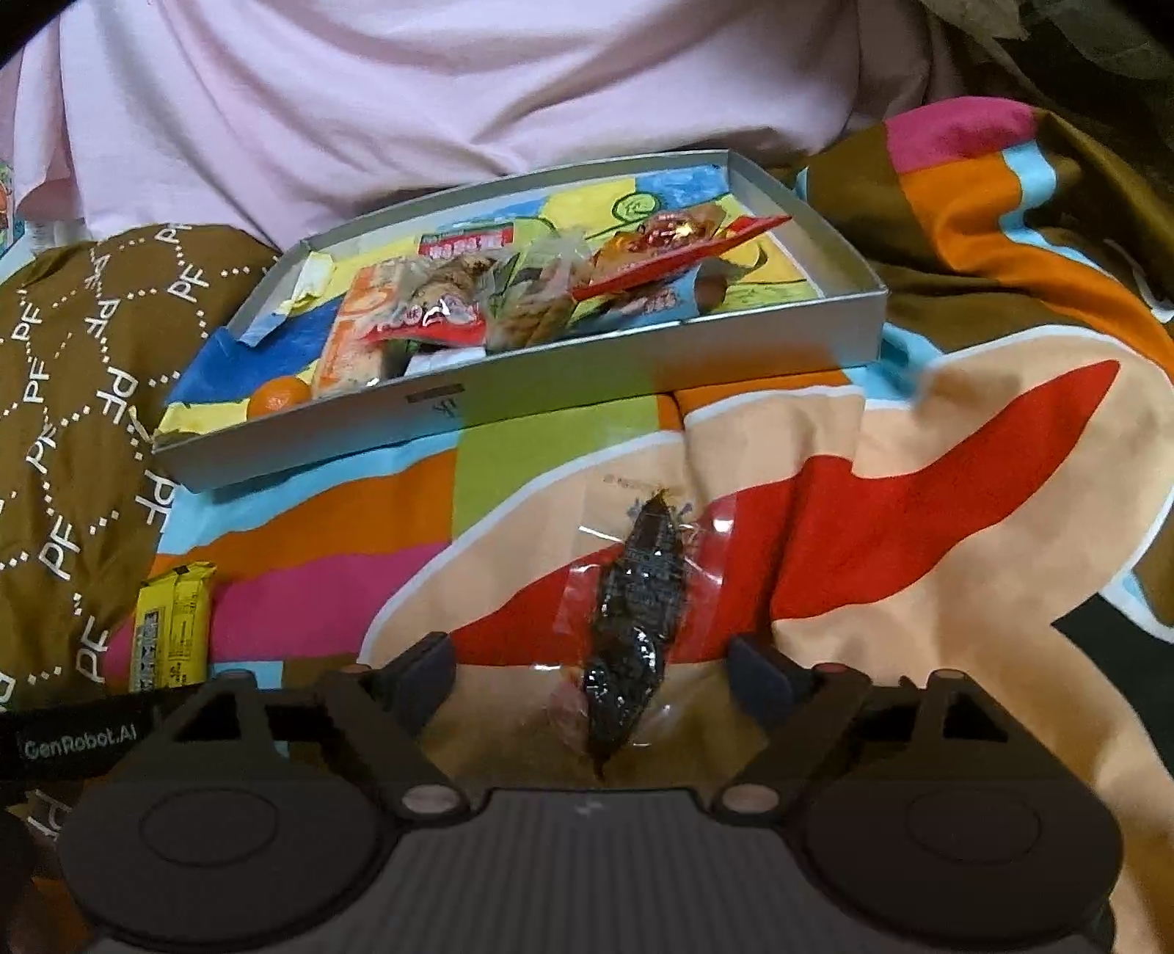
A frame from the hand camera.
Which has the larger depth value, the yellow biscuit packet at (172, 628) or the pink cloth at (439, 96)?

the pink cloth

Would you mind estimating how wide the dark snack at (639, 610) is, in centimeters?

2.5 centimeters

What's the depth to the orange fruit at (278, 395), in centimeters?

21.1 centimeters

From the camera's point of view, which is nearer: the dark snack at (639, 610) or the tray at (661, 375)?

the dark snack

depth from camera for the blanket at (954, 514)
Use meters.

0.157 meters

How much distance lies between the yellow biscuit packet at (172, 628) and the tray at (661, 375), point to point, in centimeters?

21.9 centimeters

